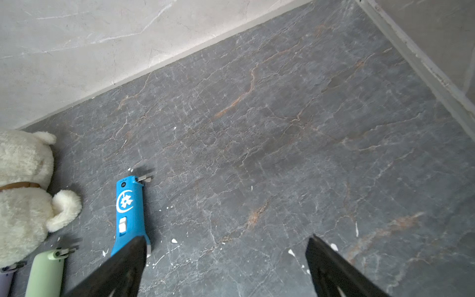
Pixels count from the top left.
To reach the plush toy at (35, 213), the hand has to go left.
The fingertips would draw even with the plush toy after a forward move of 128 mm.
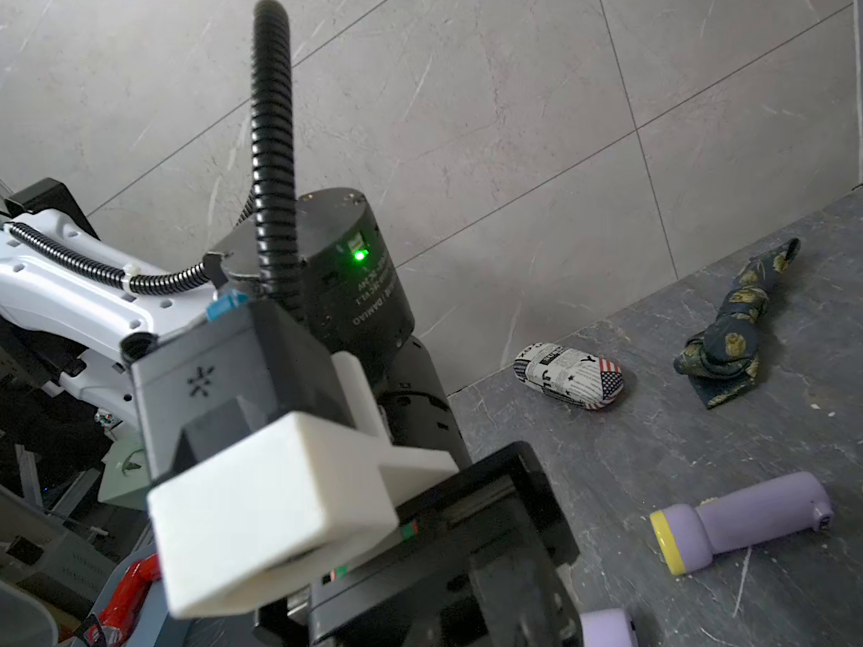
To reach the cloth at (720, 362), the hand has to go right.
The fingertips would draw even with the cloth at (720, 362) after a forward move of 366 mm.
